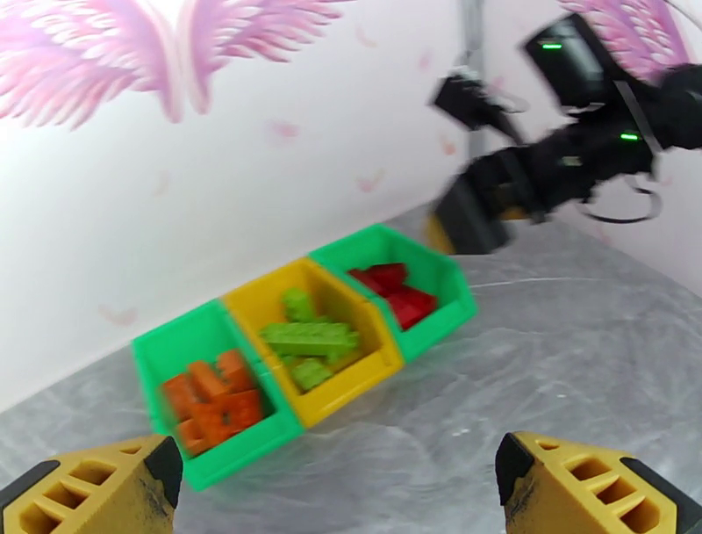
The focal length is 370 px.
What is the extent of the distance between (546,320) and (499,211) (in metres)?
0.26

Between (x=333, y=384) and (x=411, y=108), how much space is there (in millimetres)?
547

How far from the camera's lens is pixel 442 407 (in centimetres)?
35.0

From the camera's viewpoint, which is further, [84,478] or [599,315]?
[599,315]

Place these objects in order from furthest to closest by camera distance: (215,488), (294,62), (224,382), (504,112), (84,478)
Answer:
(294,62) > (224,382) > (215,488) > (504,112) > (84,478)

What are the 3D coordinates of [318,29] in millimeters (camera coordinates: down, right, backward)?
(-395, -35, -479)

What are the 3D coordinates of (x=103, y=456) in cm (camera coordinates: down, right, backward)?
(4.4, -5.9, -6.8)

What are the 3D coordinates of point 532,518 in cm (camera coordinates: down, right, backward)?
(5.9, 4.7, -6.5)

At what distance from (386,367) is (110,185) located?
1.365 feet

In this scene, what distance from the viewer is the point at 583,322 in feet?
1.33

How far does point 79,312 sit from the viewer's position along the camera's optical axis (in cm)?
43.5

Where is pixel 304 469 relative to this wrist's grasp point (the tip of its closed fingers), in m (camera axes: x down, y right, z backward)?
(0.132, -0.036, -0.221)

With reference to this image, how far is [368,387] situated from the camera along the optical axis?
0.35 metres

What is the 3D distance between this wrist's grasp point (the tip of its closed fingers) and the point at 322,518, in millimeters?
240

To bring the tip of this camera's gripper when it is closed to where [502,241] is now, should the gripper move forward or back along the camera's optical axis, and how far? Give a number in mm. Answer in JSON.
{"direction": "forward", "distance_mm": 152}

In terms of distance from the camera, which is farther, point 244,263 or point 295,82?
point 244,263

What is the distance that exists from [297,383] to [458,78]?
0.33 m

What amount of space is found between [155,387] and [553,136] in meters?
0.43

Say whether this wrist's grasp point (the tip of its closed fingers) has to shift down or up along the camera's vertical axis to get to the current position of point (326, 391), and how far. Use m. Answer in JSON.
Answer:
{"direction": "down", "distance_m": 0.057}

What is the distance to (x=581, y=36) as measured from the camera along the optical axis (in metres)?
0.17

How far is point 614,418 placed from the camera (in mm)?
285

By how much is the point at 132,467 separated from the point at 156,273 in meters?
0.48

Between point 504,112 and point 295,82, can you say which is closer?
point 504,112

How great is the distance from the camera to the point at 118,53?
0.34 meters

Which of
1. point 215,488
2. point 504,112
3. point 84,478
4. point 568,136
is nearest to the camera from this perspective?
point 84,478

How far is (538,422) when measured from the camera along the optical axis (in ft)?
1.02

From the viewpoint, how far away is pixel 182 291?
530 millimetres
